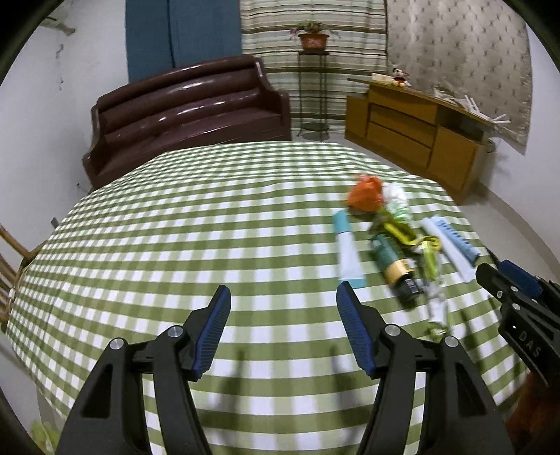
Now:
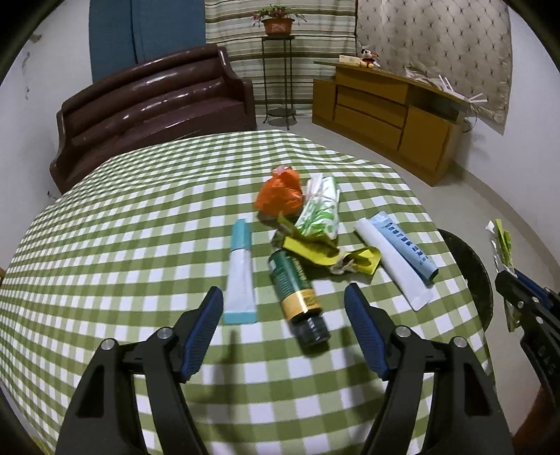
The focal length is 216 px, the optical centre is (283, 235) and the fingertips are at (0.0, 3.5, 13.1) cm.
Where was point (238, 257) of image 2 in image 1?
[345, 238]
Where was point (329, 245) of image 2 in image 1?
[409, 233]
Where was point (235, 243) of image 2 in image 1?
[339, 228]
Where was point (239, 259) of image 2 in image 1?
[347, 240]
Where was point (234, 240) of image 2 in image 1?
[339, 226]
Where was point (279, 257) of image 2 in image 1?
[380, 238]
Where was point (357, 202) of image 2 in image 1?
[418, 207]
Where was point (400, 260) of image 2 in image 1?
[454, 248]
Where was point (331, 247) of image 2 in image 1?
[410, 235]
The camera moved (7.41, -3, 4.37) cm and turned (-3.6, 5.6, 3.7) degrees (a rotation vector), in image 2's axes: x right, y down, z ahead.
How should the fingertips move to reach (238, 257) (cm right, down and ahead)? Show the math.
In image 1: (345, 238)
Lens distortion: small
Corrected for the turn = (345, 238) rotated by (3.6, -5.6, -3.7) degrees = (322, 221)
Disparity in x = 322 - 238 = 84 px
Pixels from centre = 322 - 283 = 39 px
Depth = (focal length * move right - pixels from centre * move ahead) / disparity = (216 * 7.41 - 39 * 4.37) / 84 = (1600.56 - 170.43) / 84 = 1430.13 / 84 = 17.0 cm
Right of the camera ≈ -3.7 cm
Down from the camera ≈ 1.8 cm
Offset = (right, down, depth) - fingertips = (-3.7, 1.8, 17.0) - (0.0, 3.5, 13.1) = (-3.7, -1.7, 3.9) cm
Between the fingers? no
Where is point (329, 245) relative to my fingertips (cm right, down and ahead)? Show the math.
In image 1: (409, 233)
Lens distortion: too large to triangulate
Estimated depth ≈ 15.9 cm
Right of the camera = (x - centre x) * depth / focal length = (329 - 283) * 15.9 / 216 = 3.4 cm
Down from the camera = (y - centre y) * depth / focal length = (245 - 235) * 15.9 / 216 = 0.7 cm
Offset = (right, down, depth) - fingertips = (3.4, 0.7, 15.9) - (0.0, 3.5, 13.1) = (3.4, -2.8, 2.8) cm
Between the fingers? no
